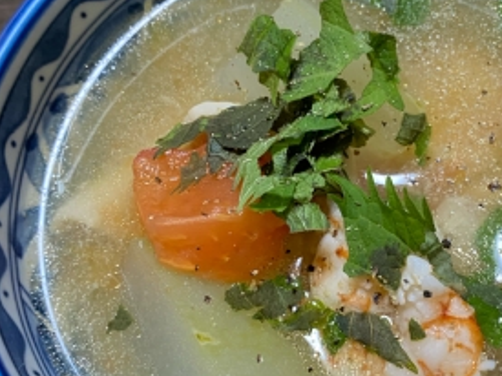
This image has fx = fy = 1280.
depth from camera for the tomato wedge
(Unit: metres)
0.255 meters, roughly.
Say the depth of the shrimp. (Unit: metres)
Estimated at 0.253 meters.
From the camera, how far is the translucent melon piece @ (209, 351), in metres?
Roughly 0.254 meters from the viewpoint.
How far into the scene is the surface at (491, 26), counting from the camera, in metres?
It's 0.285 meters away.
